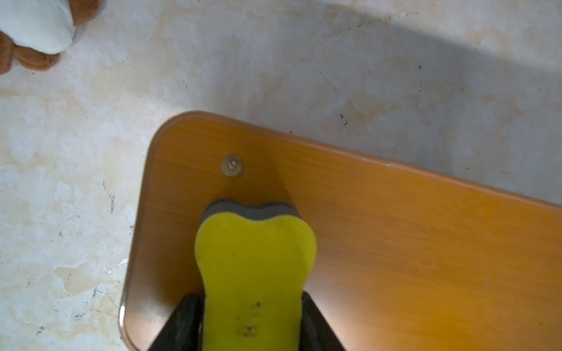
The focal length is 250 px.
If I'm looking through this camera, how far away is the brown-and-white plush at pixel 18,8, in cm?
Depth: 15.0 cm.
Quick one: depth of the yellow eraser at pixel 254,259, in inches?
It's 2.9 in away.
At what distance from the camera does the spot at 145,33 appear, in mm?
Roughly 201 mm.
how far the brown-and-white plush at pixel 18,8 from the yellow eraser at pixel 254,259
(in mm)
I'd say 240 mm.
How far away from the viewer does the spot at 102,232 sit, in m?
Approximately 0.216 m.
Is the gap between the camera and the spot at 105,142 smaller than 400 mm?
Yes.
